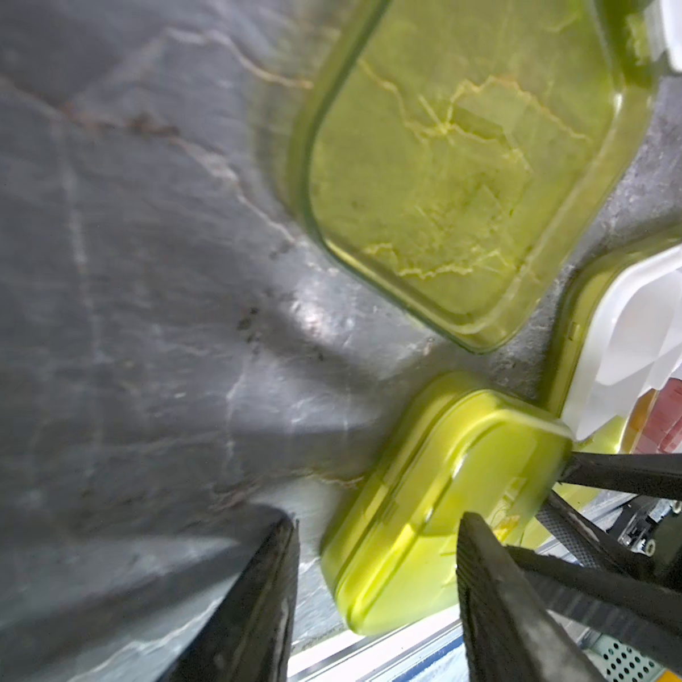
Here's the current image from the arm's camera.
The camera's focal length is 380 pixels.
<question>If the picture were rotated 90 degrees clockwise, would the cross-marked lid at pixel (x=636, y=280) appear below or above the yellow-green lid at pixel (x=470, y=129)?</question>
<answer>below</answer>
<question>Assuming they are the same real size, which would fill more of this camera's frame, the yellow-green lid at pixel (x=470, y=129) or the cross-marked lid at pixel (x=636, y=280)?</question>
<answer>the yellow-green lid</answer>
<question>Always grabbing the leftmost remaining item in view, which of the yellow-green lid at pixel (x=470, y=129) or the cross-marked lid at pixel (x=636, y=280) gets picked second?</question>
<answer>the cross-marked lid</answer>
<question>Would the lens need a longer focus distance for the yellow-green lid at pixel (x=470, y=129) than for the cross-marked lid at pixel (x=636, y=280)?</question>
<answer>no</answer>
